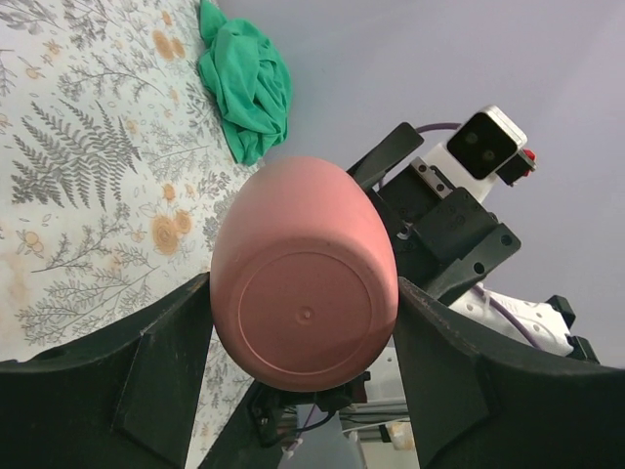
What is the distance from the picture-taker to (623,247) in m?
0.677

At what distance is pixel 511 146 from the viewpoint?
268mm

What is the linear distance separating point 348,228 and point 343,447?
34.17 inches

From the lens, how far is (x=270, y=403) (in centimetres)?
55.1

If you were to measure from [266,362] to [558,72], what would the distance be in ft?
2.514

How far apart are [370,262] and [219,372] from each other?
0.410 meters

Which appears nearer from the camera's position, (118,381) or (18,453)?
(18,453)

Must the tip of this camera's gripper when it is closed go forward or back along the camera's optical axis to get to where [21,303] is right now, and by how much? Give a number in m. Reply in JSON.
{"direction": "forward", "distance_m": 0.113}

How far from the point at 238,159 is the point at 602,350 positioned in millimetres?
775

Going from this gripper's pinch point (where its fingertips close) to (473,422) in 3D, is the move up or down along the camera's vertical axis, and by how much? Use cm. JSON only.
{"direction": "down", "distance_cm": 1.8}

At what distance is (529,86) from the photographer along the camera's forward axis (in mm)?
666

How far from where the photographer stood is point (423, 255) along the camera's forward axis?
11.19 inches

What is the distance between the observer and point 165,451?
0.096m

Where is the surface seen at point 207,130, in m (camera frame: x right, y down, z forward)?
(-0.144, -0.159, 0.566)

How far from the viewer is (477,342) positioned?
0.270 feet

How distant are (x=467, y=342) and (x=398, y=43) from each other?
0.741 metres

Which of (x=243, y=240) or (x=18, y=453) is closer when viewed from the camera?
(x=18, y=453)

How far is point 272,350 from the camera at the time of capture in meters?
0.115

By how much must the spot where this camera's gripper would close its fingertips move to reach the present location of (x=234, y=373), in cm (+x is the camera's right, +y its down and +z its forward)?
(-9.0, 15.8, 34.8)

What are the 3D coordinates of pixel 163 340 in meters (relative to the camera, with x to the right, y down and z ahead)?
(-0.035, 0.025, 0.095)

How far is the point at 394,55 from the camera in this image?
70.8 centimetres

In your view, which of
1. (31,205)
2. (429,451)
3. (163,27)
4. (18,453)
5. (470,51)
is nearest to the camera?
(18,453)

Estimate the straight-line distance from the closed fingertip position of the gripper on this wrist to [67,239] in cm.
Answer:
24.8

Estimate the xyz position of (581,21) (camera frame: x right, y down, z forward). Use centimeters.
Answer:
(45.7, -35.7, 62.6)

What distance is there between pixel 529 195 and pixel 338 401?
1.647 ft

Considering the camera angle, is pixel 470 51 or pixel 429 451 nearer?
pixel 429 451

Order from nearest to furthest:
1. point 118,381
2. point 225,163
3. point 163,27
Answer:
point 118,381, point 163,27, point 225,163
